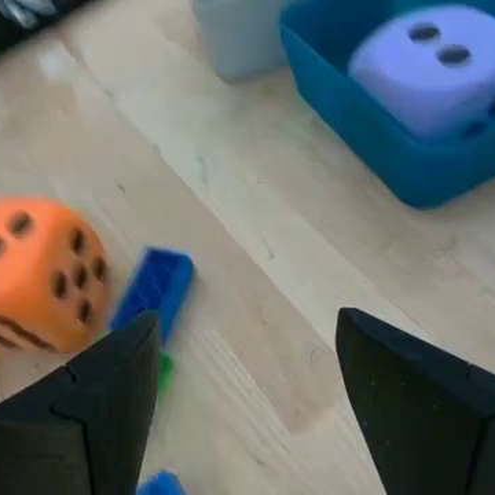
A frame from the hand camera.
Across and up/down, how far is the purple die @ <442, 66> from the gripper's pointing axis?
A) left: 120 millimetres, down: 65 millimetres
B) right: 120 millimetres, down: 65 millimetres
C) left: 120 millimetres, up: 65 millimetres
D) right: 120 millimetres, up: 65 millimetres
D)
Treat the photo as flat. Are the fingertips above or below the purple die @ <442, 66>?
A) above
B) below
B)
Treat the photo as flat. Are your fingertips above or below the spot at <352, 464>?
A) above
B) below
A)
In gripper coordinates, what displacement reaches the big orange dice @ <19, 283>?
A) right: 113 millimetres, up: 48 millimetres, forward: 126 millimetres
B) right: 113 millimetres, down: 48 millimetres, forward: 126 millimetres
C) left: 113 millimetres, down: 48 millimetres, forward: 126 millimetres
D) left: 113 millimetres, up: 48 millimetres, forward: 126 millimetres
C)
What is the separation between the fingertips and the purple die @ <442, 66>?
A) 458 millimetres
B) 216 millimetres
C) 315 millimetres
B)
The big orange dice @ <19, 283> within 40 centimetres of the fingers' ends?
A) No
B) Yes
B)
